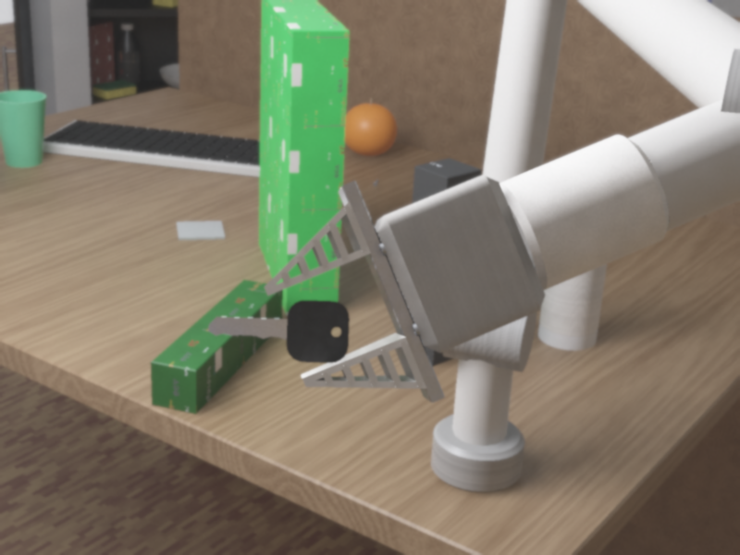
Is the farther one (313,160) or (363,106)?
(363,106)

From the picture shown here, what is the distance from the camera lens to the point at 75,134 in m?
1.643

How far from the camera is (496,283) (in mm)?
445

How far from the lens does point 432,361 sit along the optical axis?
1062mm

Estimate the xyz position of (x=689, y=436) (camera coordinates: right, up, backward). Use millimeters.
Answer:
(275, -136, -983)

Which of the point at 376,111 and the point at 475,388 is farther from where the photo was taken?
the point at 376,111

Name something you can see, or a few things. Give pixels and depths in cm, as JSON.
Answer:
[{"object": "keyboard", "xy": [156, 147], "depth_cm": 160.5}, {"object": "tile", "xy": [200, 230], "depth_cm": 135.2}]

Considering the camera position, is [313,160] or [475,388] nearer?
[475,388]

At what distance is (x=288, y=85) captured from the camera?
3.542 ft

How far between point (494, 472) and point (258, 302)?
31.7 centimetres

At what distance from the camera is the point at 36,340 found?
107.4cm

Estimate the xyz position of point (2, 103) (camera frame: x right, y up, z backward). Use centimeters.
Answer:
(-48.4, 22.9, -150.4)

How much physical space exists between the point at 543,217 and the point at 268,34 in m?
0.795

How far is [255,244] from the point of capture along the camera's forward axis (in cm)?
132.8

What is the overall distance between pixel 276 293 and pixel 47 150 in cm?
65.4

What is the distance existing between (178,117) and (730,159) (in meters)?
1.455

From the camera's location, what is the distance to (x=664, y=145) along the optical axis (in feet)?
1.490

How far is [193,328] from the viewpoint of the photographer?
1018 mm
